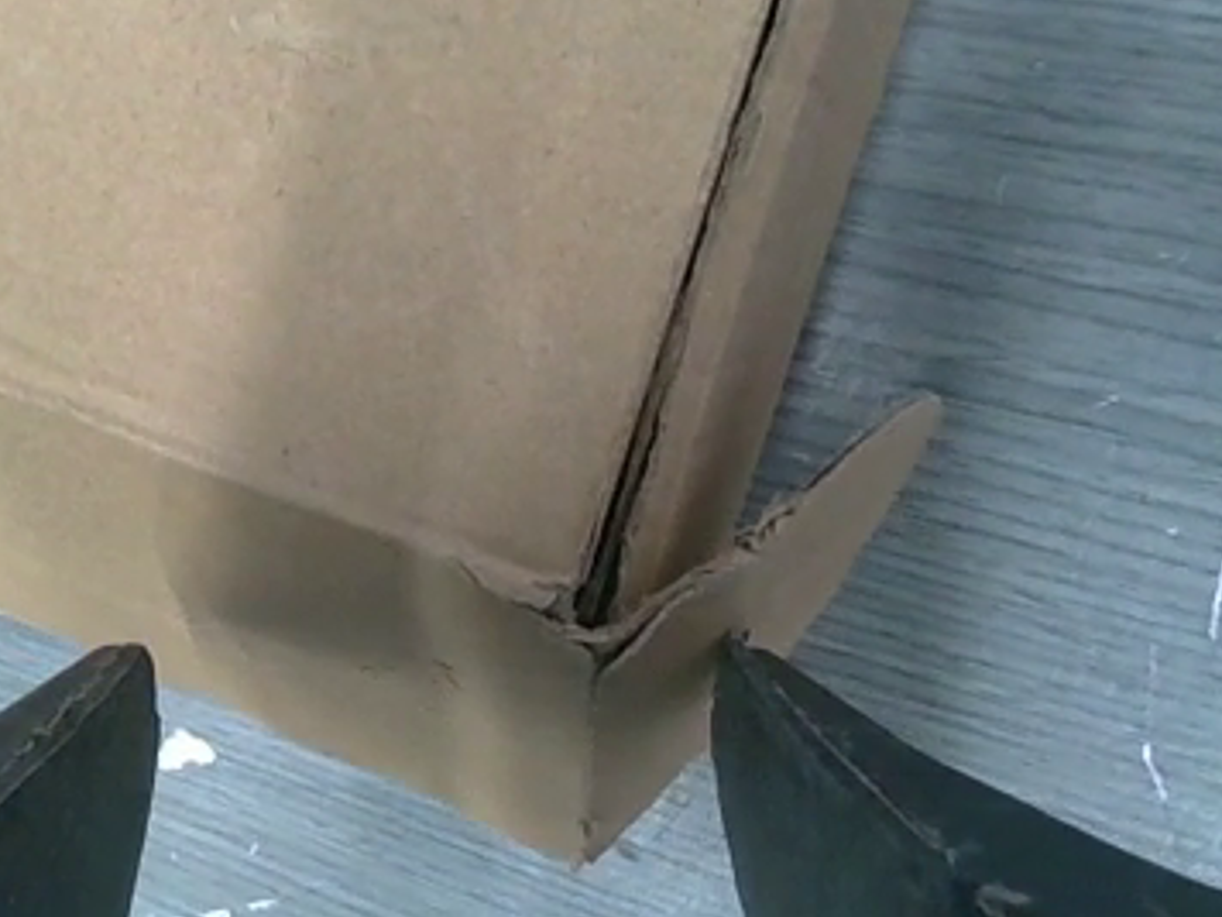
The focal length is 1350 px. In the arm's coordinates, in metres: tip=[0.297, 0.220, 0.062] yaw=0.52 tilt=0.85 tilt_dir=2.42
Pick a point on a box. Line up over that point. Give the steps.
Box: at (197, 163)
Going straight down, the gripper lands at: (421, 668)
Error right in the picture ≈ -0.019 m
Error up in the picture ≈ 0.053 m
Picture right, in the arm's axes = (cos(yaw), sin(yaw)) = (cos(0.52), sin(0.52)) = (0.868, 0.497)
Picture up, in the arm's axes = (-sin(yaw), cos(yaw)) = (-0.497, 0.868)
Move = error right · picture right + error up · picture up = -0.019 · (0.868, 0.497) + 0.053 · (-0.497, 0.868) = (-0.043, 0.037) m
New position = tip + move = (0.297, 0.220) + (-0.043, 0.037) = (0.254, 0.257) m
Length of the move = √((-0.043)² + 0.037²) = 0.057 m
Lined up before moving (within 0.02 m)? 0.057 ≥ 0.02, so no
